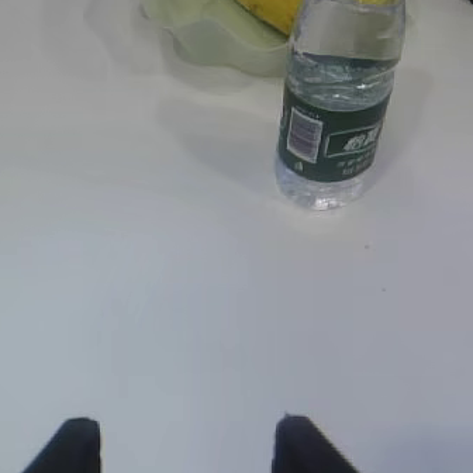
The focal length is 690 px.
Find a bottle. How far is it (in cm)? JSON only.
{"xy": [347, 41], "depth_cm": 34.6}
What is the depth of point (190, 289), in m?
0.41
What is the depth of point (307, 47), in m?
0.36
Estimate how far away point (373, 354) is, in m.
0.38
